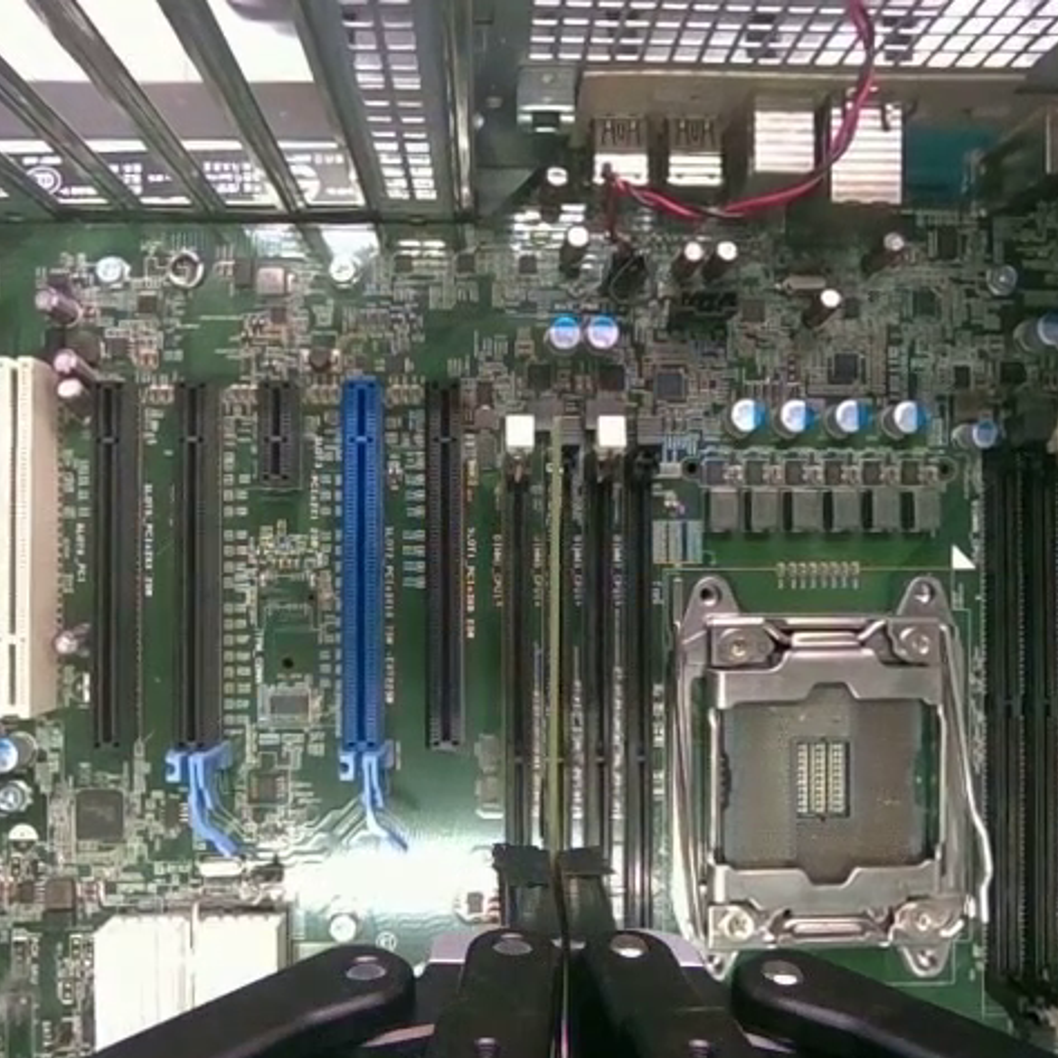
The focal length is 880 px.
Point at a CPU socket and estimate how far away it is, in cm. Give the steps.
Pixel: (826, 822)
Edges: (829, 616), (829, 942)
Size in the image = 942 − 616 = 326 px
True size ≈ 8.3 cm
Depth = focal length × true size ÷ size in the image = 880 × 8.3 ÷ 326 = 22.4 cm
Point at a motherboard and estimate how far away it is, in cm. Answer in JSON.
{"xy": [359, 571], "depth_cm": 22.0}
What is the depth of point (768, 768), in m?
0.224
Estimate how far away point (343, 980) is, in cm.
8.7
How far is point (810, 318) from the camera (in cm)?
22.5
